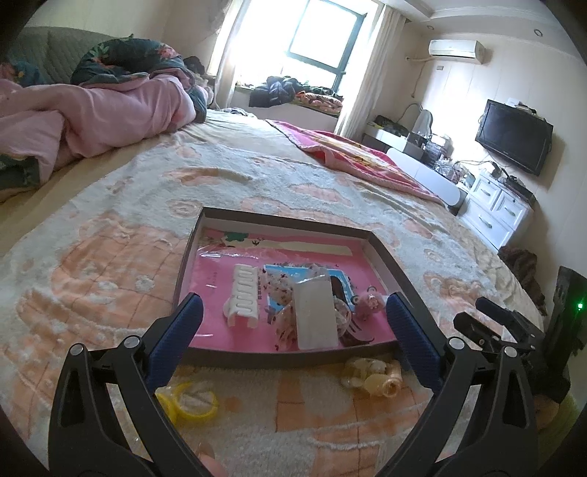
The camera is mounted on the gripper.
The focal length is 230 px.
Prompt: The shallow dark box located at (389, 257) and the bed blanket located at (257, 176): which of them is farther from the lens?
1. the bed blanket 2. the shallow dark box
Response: 1

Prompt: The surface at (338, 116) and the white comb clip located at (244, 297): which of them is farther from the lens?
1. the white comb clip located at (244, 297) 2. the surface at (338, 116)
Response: 2

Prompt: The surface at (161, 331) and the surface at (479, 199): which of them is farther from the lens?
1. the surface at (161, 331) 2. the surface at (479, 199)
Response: 2

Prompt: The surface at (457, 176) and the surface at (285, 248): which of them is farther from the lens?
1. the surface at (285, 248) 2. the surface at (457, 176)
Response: 2

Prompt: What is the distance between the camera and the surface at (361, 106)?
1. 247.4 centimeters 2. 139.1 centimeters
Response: 1

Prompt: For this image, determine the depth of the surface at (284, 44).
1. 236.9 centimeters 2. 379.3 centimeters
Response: 1

